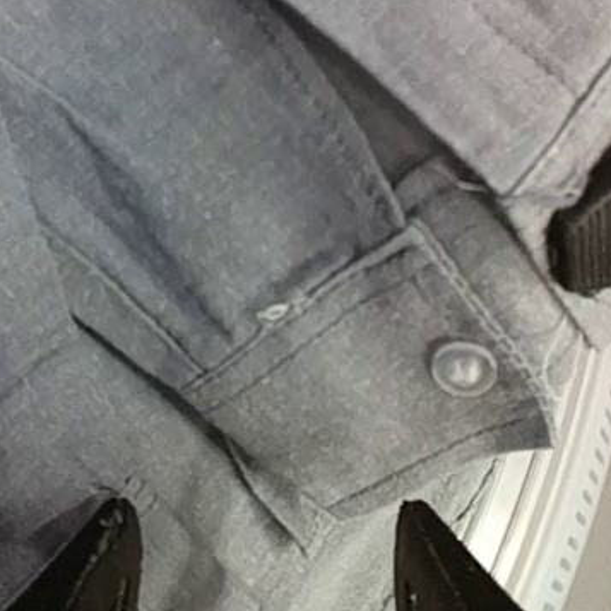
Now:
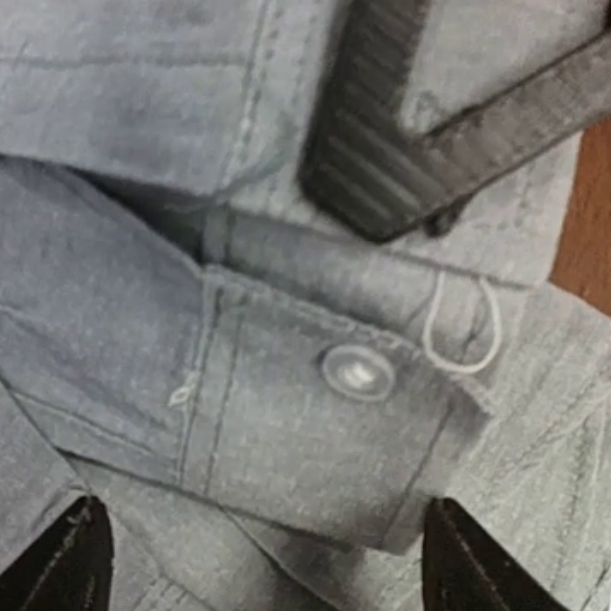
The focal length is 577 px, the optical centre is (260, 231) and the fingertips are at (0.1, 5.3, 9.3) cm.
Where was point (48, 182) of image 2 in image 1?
out of view
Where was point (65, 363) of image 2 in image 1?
[124, 208]
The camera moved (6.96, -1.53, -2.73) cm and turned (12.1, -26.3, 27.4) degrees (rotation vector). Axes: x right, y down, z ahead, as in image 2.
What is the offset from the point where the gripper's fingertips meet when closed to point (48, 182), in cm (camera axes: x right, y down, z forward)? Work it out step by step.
Same point in image 1: out of view, so can't triangulate
Depth by eye ≈ 13.0 cm
Right of the camera ≈ -5.0 cm
Down from the camera ≈ -1.2 cm
From the fingertips = (right, down, depth) - fingertips = (-5.0, -1.2, 13.0) - (0.1, 5.3, 9.3) = (-5.1, -6.5, 3.7) cm
If I closed now, would that point be between the fingertips? no
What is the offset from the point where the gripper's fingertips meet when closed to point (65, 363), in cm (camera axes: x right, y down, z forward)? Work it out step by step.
Same point in image 1: (124, 208)
Lens distortion: noticeable, but triangulation still works here
Corrected for the turn = (124, 208) rotated by (-12.1, 26.3, -27.4) degrees = (419, 331)
Disparity in x = 419 - 65 = 354 px
Pixels from centre = 419 - 260 = 159 px
Depth = (focal length · move right - pixels from centre · move ahead) / disparity = (577 · 6.96 - 159 · (-2.73)) / 354 = (4015.92 - (-434.07)) / 354 = 4449.99 / 354 = 12.6 cm
Right of the camera ≈ -4.5 cm
Down from the camera ≈ 3.1 cm
From the fingertips = (right, down, depth) - fingertips = (-4.5, 3.1, 12.6) - (0.1, 5.3, 9.3) = (-4.6, -2.2, 3.3) cm
If I closed now, would that point be between the fingertips? no
